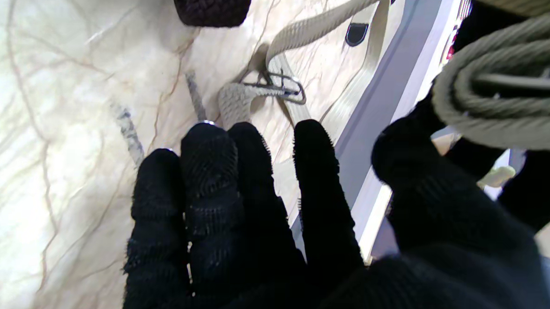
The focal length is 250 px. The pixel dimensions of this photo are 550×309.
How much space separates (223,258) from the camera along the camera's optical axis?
79 millimetres

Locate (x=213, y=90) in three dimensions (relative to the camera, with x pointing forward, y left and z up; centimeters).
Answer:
(20.1, 4.9, 5.1)

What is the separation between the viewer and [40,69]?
0.355 ft

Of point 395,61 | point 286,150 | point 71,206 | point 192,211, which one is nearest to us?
point 192,211

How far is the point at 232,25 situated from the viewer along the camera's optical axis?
14.3 cm

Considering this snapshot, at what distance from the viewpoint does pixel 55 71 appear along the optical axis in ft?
0.370

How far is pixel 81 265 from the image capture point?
14.9 cm

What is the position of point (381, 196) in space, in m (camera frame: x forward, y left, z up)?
(0.435, -0.183, -0.071)

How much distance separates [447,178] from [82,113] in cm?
15.9

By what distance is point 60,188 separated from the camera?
12.8 centimetres

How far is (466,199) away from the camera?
0.065 metres

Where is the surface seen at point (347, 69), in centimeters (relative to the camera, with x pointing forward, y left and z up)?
(48.1, -13.8, 16.1)

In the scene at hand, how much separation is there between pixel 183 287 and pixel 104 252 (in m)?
0.113

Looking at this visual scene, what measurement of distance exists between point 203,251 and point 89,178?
0.331 feet

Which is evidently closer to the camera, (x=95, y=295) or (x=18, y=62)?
(x=18, y=62)

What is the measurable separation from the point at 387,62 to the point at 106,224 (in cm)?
72.3

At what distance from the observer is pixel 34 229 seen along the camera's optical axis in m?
0.123

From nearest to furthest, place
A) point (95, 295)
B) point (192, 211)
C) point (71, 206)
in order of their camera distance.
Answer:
point (192, 211)
point (71, 206)
point (95, 295)

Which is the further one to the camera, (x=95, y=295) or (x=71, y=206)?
(x=95, y=295)

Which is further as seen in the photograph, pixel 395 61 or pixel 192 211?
pixel 395 61

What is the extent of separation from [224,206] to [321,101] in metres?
0.357

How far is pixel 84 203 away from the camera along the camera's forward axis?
141 mm
